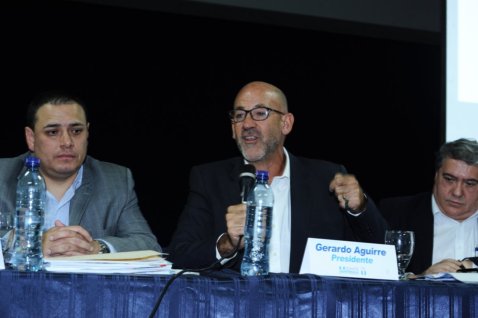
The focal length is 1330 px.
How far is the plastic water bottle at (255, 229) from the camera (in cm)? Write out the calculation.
Endpoints: (261, 170), (254, 275)
Physical span ≈ 24.2 cm
Span in pixels = √((261 − 254)² + (275 − 170)²) = 105 px
Depth = focal length × physical span / span in pixels = 1330 × 24.2 / 105 = 306.5 cm
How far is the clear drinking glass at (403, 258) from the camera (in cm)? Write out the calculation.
Endpoints: (399, 230), (399, 280)
Physical span ≈ 12.0 cm
Span in pixels = 280 − 230 = 50 px
Depth = focal length × physical span / span in pixels = 1330 × 12.0 / 50 = 319.2 cm
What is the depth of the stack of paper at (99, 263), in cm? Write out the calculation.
Endpoints: (43, 262), (171, 262)
Physical span ≈ 28.0 cm
Span in pixels = 171 − 43 = 128 px
Depth = focal length × physical span / span in pixels = 1330 × 28.0 / 128 = 290.9 cm
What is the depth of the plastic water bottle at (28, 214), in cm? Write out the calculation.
Endpoints: (33, 157), (27, 270)
Physical span ≈ 25.9 cm
Span in pixels = √((33 − 27)² + (270 − 157)²) = 113 px
Depth = focal length × physical span / span in pixels = 1330 × 25.9 / 113 = 304.8 cm
